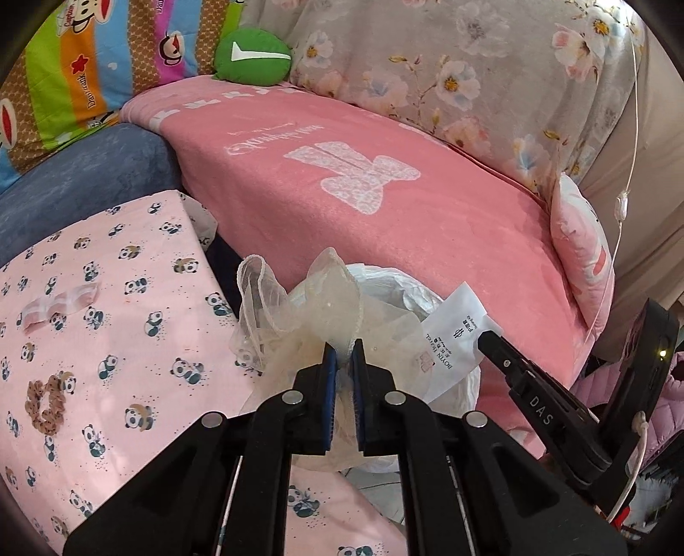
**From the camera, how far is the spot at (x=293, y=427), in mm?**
That's 67 mm.

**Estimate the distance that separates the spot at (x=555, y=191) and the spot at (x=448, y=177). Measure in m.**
I'd say 0.38 m.

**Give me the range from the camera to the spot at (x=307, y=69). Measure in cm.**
Roughly 86 cm from the viewpoint.

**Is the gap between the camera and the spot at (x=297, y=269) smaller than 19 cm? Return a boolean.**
false

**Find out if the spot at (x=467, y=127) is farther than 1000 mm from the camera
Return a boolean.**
false

